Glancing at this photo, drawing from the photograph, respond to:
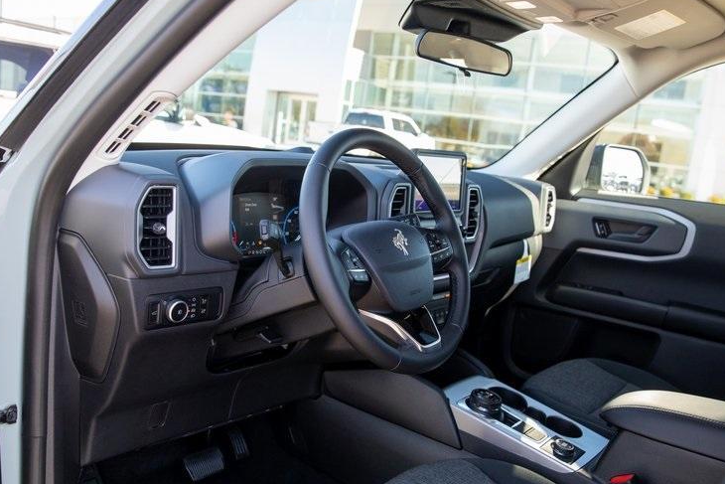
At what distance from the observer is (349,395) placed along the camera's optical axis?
7.39 feet

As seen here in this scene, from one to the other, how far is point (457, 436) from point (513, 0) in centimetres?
137

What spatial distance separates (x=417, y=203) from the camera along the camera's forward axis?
7.53 feet

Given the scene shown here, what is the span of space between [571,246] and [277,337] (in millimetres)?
1916

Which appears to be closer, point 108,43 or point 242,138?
point 108,43

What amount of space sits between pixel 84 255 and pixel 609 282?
2405 millimetres

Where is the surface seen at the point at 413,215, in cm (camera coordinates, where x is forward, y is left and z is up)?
(202, -15, 8)

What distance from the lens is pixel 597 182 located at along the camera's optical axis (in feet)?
11.2

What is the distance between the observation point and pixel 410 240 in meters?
1.70

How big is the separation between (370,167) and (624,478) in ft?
3.85

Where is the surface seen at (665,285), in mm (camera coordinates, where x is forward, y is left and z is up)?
(3005, -1322, -191)

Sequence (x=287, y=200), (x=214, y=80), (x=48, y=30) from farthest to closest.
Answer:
(x=48, y=30), (x=214, y=80), (x=287, y=200)

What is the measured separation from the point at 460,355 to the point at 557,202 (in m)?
1.15

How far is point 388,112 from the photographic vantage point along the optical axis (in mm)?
3787

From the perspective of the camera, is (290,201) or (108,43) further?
(290,201)

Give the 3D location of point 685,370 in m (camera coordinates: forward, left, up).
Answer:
(2.87, -1.35, -0.54)

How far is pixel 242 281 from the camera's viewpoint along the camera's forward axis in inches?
69.4

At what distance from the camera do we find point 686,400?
163cm

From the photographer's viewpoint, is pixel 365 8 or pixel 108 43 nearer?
pixel 108 43

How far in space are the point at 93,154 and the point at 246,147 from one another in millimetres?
847

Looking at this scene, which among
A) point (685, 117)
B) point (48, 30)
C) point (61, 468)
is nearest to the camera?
point (61, 468)

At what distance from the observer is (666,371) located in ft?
9.58

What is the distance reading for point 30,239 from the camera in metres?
1.39
